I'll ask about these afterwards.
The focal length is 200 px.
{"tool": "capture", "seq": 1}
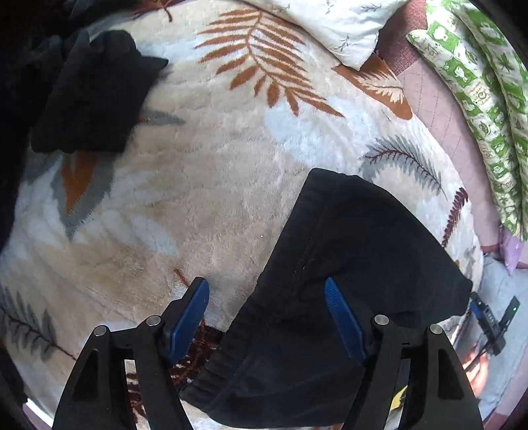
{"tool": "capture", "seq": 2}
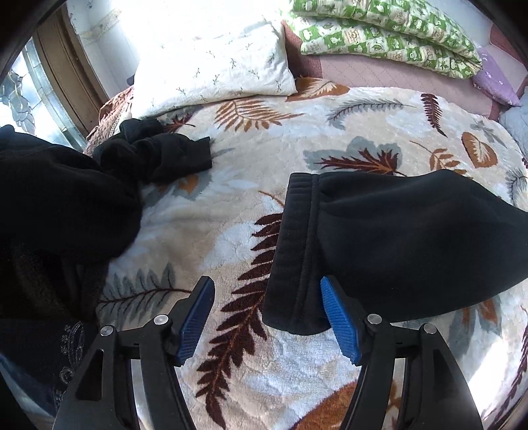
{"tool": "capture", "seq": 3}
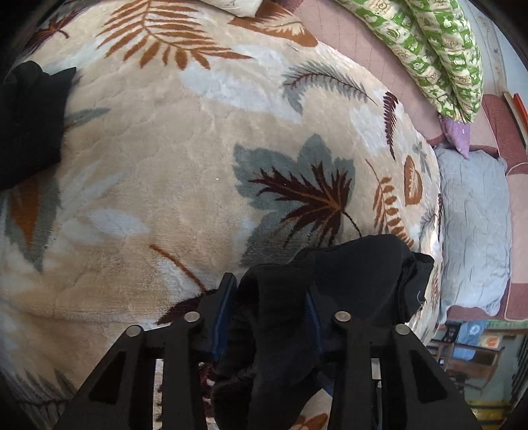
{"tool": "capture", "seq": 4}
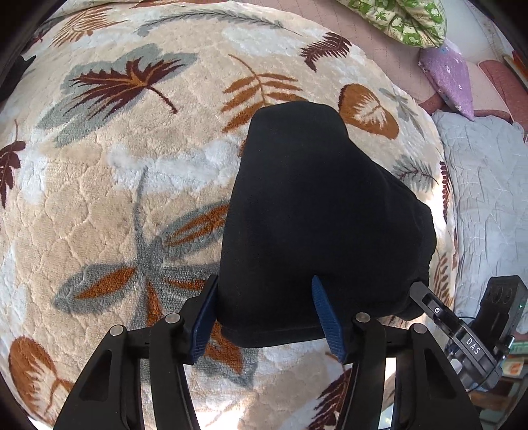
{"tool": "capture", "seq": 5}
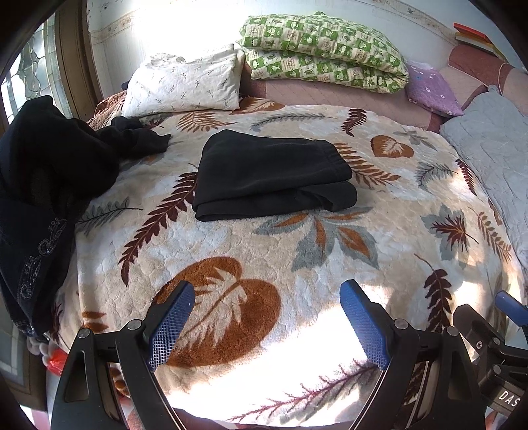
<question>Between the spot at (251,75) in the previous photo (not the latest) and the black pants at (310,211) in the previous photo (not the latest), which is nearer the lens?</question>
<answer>black pants at (310,211) in the previous photo (not the latest)</answer>
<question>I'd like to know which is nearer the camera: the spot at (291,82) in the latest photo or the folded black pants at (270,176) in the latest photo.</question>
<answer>folded black pants at (270,176) in the latest photo</answer>
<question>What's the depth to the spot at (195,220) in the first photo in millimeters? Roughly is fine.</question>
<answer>114</answer>
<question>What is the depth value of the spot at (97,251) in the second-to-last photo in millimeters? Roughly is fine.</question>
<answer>99</answer>
